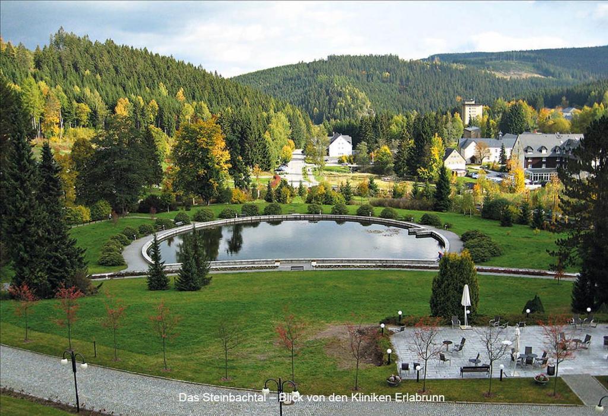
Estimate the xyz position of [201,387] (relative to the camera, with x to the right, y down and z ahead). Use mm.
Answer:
(-3668, 6410, 17891)

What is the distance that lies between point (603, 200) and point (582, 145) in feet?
15.5

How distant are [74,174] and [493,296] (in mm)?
44158

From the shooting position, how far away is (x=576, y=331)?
22594 mm

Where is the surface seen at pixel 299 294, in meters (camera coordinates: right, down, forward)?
(-0.26, 5.09, 29.44)

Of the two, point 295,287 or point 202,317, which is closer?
point 202,317

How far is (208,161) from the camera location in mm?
61562

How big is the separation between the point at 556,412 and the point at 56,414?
52.7 ft

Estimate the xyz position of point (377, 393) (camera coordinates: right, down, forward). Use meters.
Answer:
(2.51, 6.36, 17.12)

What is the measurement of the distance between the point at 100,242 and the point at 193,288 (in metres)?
16.7

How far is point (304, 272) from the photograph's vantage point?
36.6 m

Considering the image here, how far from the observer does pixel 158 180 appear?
2655 inches

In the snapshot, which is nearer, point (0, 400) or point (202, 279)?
point (0, 400)

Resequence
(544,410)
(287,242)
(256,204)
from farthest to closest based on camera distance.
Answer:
(256,204) → (287,242) → (544,410)

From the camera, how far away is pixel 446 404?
16.4 meters

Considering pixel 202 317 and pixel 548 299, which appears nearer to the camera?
pixel 202 317

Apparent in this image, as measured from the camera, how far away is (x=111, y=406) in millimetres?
16781

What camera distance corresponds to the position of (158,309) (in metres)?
21.8

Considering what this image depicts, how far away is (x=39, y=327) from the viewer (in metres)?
24.1

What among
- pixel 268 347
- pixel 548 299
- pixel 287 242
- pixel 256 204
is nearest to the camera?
pixel 268 347

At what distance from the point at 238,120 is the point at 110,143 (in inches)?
1087

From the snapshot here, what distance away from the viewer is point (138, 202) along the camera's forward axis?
59.5 m

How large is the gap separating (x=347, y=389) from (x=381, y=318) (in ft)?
25.9
